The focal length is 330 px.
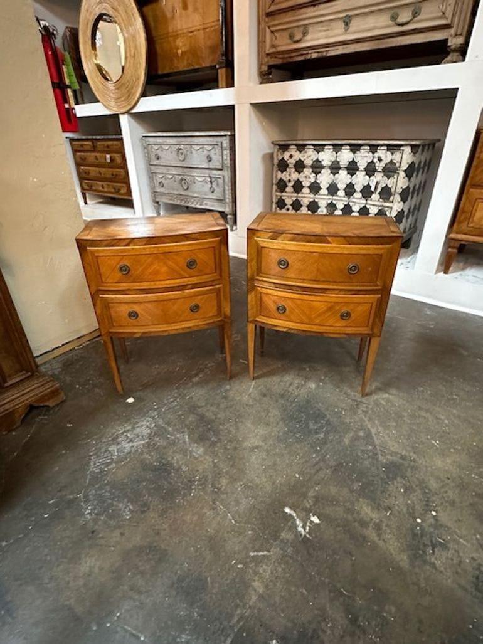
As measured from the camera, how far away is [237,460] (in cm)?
110

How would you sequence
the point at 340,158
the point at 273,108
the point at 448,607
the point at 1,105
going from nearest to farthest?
the point at 448,607 → the point at 1,105 → the point at 340,158 → the point at 273,108

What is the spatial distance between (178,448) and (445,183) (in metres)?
1.89

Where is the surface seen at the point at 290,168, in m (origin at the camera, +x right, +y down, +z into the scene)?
(0.34, -1.09, 2.33)

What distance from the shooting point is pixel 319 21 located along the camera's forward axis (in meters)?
1.87

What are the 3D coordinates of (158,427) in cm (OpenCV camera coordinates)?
(-31, 40, 123)

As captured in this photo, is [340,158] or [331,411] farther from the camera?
[340,158]

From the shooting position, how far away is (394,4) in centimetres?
164

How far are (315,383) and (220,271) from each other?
65 centimetres

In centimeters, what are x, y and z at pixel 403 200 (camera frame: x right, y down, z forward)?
(100, -75, 203)

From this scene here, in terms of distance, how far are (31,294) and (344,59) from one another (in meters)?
2.46

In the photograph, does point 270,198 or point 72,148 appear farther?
point 72,148

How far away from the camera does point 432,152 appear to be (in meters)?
2.25

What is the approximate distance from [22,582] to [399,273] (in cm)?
229

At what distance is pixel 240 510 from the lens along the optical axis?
37.5 inches

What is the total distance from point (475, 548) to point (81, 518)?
108cm

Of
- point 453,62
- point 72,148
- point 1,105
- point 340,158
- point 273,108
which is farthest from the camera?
point 72,148

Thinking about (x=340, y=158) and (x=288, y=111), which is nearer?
(x=340, y=158)

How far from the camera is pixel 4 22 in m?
1.19

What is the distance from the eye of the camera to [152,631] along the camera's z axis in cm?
72

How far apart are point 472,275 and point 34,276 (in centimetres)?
242

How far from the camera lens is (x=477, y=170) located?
170cm

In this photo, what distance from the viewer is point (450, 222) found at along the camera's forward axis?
1.90 metres
